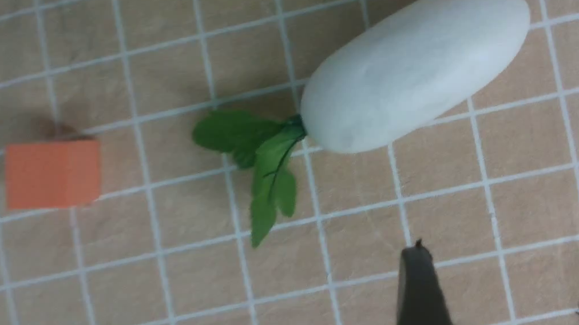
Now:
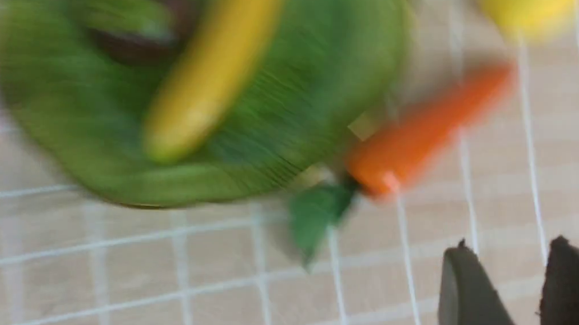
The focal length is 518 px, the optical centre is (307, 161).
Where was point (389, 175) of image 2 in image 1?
out of view
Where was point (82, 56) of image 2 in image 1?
out of view
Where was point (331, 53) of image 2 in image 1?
out of view
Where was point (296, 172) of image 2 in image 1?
out of view
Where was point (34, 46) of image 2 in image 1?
out of view
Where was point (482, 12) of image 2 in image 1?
out of view
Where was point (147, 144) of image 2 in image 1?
out of view
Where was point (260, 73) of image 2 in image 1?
out of view
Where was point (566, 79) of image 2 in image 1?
out of view
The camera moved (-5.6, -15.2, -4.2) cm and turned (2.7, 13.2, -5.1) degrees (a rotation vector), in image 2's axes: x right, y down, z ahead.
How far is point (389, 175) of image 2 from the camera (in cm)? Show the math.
Same point in image 1: out of view, so can't triangulate
Depth ≈ 31.2 cm
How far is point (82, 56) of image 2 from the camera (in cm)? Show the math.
Same point in image 1: out of view, so can't triangulate
Depth ≈ 30.3 cm
